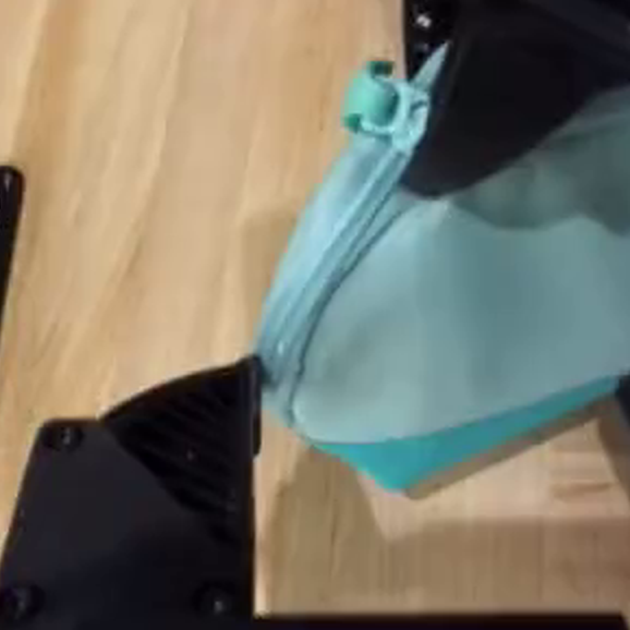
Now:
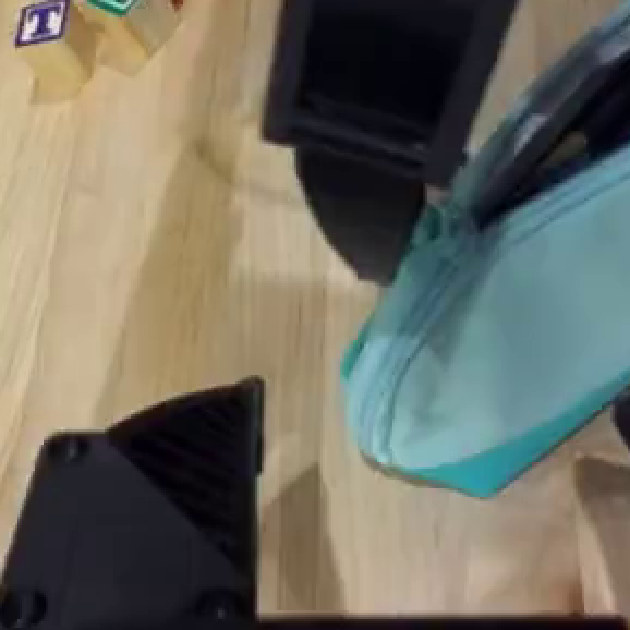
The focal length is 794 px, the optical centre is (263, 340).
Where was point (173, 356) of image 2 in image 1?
[298, 145]
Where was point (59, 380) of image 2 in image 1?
[186, 167]
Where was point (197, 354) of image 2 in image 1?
[323, 143]
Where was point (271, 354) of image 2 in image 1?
hidden
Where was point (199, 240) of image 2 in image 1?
[331, 27]
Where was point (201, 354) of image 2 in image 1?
[327, 143]
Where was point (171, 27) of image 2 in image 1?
out of view
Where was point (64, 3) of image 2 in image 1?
out of view
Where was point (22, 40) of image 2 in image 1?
out of view
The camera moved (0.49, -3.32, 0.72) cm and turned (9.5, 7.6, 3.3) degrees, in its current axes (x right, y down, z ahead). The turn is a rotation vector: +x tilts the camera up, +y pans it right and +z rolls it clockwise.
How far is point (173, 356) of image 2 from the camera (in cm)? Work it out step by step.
In image 1: (298, 145)
Lens distortion: small
With the camera's turn undone = (298, 145) rotated by (-9.5, -7.6, -3.3) degrees = (185, 281)
Shift in y = 281 - 356 = -75 px
Pixels from centre = 281 - 340 = -59 px
Depth = (focal length * move down - pixels from centre * move ahead) / shift = (794 * (-3.32) - (-59) * 0.72) / (-75) = (-2636.08 - (-42.48)) / (-75) = -2593.6 / (-75) = 34.6 cm
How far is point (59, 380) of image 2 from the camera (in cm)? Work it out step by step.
In image 1: (186, 167)
Lens distortion: small
With the camera's turn undone = (186, 167) rotated by (-9.5, -7.6, -3.3) degrees = (74, 307)
Shift in y = 307 - 380 = -73 px
Pixels from centre = 307 - 340 = -33 px
Depth = (focal length * move down - pixels from centre * move ahead) / shift = (794 * (-3.32) - (-33) * 0.72) / (-73) = (-2636.08 - (-23.76)) / (-73) = -2612.32 / (-73) = 35.8 cm
